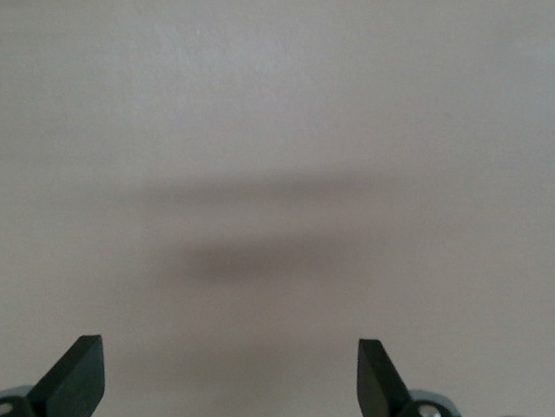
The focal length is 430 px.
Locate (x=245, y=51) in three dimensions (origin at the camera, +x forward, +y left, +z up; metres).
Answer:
(0.478, 0.036, 0.177)

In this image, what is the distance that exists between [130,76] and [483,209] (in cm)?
45.3

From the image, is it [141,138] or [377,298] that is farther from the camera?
[377,298]

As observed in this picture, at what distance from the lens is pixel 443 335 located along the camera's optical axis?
0.578 m

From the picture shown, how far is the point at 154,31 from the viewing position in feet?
1.518

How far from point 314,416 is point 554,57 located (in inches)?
21.21

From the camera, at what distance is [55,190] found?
0.485 m

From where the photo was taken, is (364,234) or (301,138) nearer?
(301,138)

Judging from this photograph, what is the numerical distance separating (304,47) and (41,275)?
405 millimetres

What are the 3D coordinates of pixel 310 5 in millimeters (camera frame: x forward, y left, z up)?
(475, -37, 227)

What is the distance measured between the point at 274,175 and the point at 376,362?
1.278 ft

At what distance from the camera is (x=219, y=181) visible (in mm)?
504

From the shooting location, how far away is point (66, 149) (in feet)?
1.567

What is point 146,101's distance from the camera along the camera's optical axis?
18.77 inches

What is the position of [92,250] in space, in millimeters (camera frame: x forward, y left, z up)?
(504, 218, -49)

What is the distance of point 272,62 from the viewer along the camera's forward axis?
483mm

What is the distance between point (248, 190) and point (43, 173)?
0.772ft

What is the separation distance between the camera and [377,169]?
522mm

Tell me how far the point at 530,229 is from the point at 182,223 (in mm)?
438

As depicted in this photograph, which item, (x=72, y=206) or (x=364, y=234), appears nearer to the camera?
(x=72, y=206)

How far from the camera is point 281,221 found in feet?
1.714
